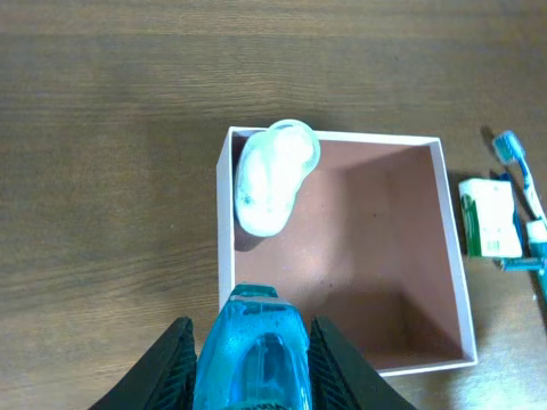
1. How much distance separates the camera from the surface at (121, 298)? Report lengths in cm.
About 32.5cm from the camera.
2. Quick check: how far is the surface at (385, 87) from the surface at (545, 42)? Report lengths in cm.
The distance is about 28.6cm.
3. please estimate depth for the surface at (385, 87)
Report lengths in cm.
The depth is 45.9cm.
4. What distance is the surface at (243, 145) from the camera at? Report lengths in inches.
About 11.7in.
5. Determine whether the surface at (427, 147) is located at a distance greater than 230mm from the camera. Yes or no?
yes
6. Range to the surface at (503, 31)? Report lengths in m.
It's roughly 0.534m from the lens.
